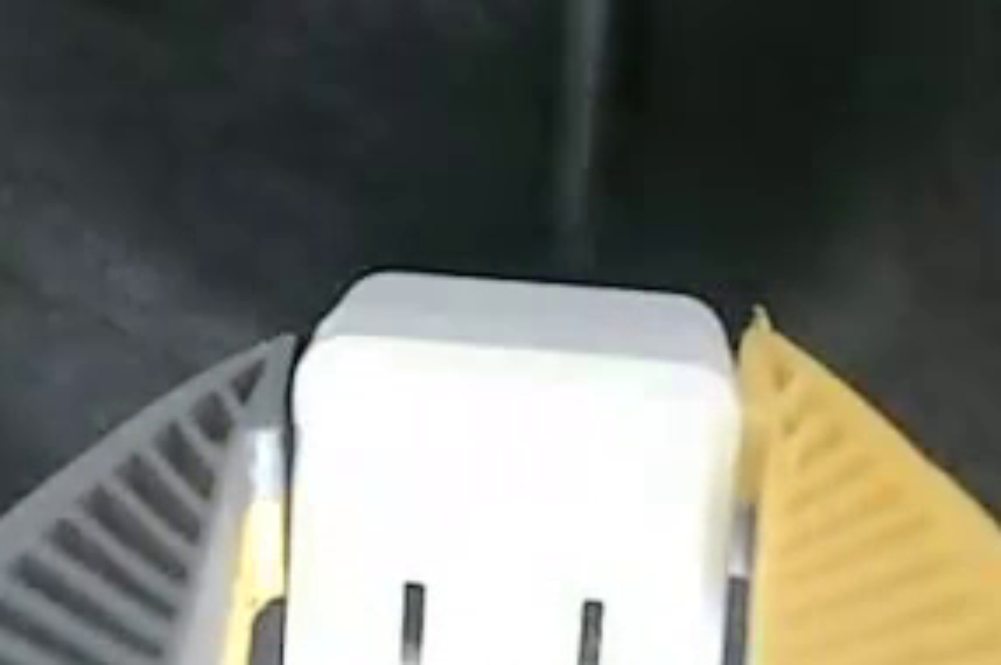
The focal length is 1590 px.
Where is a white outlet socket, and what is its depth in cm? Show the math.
Pixel: (509, 624)
Endpoints: (284, 634), (721, 655)
Size in the image = √((721 − 284)² + (655 − 634)²) = 438 px
Actual size ≈ 3.1 cm
Distance from the camera = focal length × actual size / size in the image = 1590 × 3.1 / 438 = 11.3 cm
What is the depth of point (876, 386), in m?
0.131
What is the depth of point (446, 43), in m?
0.119
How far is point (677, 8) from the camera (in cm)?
11.7
